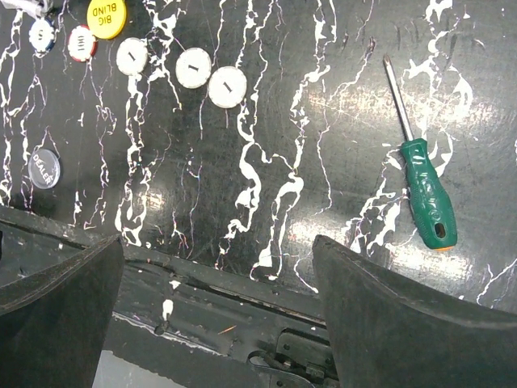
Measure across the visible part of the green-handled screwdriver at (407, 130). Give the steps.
Physical size ~ 16.0 cm
Edges: (385, 56), (443, 249)
Apparent size = sqrt((443 - 385)**2 + (249 - 56)**2) = 202 px
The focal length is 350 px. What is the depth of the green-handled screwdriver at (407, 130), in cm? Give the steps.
Distance = focal length * physical size / apparent size = 350 * 16.0 / 202 = 27.7 cm
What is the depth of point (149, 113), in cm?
37.9
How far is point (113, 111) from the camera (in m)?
0.397
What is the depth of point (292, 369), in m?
0.341
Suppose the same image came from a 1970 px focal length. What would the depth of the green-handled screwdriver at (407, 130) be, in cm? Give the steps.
Distance = focal length * physical size / apparent size = 1970 * 16.0 / 202 = 156.0 cm
